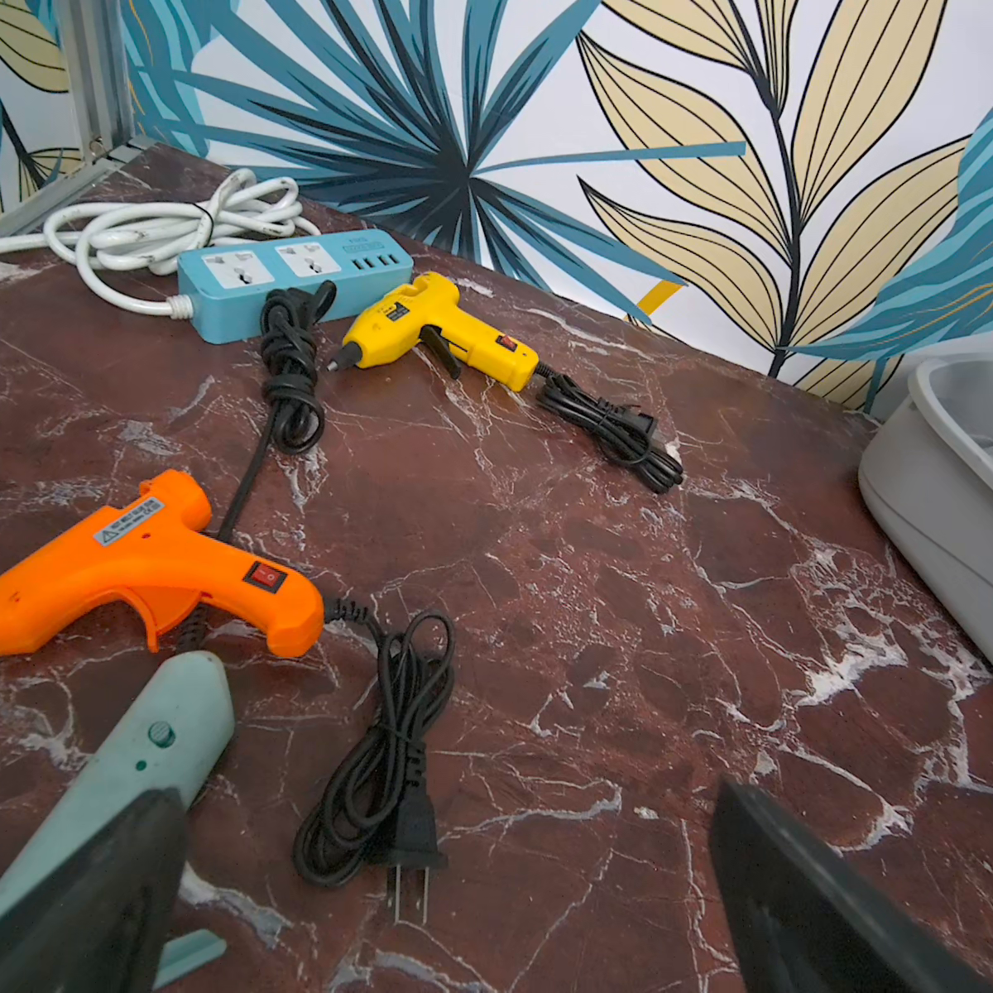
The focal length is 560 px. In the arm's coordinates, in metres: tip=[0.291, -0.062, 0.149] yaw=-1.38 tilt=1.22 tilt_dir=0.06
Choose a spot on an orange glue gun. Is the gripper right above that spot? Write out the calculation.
Orange glue gun: at (136, 575)
Where the gripper would land: (316, 917)
Error right in the picture ≈ -0.090 m
Error up in the picture ≈ 0.101 m
Picture right, in the arm's axes = (cos(yaw), sin(yaw)) = (cos(-1.38), sin(-1.38)) = (0.190, -0.982)
Picture up, in the arm's axes = (-sin(yaw), cos(yaw)) = (0.982, 0.190)
Move = error right · picture right + error up · picture up = -0.090 · (0.190, -0.982) + 0.101 · (0.982, 0.190) = (0.082, 0.108) m
New position = tip + move = (0.291, -0.062) + (0.082, 0.108) = (0.373, 0.046) m
Distance to move = √(0.082² + 0.108²) = 0.136 m
Lined up (within 0.02 m)? 0.136 ≥ 0.02, so no
